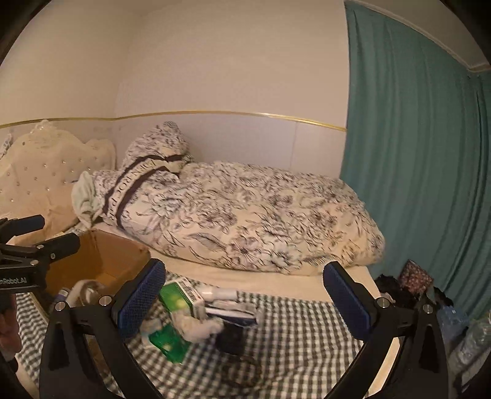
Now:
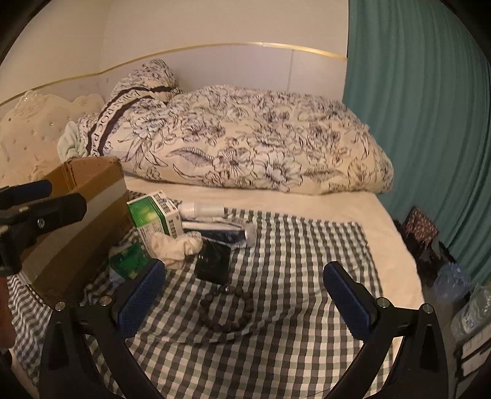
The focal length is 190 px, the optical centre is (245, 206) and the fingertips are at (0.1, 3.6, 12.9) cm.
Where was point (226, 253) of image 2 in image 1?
[240, 331]
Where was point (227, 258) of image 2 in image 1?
[241, 335]
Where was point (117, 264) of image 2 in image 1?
[154, 338]
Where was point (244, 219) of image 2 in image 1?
[254, 304]
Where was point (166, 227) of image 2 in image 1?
[192, 311]
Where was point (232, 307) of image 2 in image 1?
[245, 371]
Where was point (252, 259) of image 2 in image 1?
[260, 335]
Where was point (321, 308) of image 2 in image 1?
[312, 370]
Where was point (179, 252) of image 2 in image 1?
[205, 332]
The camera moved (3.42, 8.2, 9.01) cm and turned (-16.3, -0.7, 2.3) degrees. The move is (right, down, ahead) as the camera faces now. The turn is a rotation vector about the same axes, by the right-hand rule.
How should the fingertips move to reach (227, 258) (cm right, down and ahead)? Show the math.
Match in image 1: (241, 335)
Lens distortion: too large to triangulate
Depth by eye: about 28.6 cm
Right of the camera: about -2.8 cm
Down from the camera: about 8.2 cm
Offset = (right, down, depth) - fingertips = (-2.8, 8.2, 28.6) - (0.1, 3.6, 12.9) = (-2.9, 4.6, 15.7) cm
Between the fingers? no
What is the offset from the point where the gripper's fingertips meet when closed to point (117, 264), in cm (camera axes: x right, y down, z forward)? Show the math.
Match in image 1: (154, 338)
Lens distortion: large, but it mostly cancels out here
With the camera's turn undone = (154, 338) rotated by (16.3, 0.7, -2.3) degrees = (173, 272)
Disparity in x = 173 - 117 = 56 px
Pixels from centre = 173 - 245 = -72 px
Depth = (focal length * move right - pixels from centre * move ahead) / disparity = (190 * 3.42 - (-72) * 9.01) / 56 = (649.8 - (-648.72)) / 56 = 1298.52 / 56 = 23.2 cm
Right of the camera: about -19.6 cm
Down from the camera: about 8.9 cm
Offset = (right, down, depth) - fingertips = (-19.6, 8.9, 23.2) - (0.1, 3.6, 12.9) = (-19.7, 5.3, 10.3) cm
Between the fingers? no
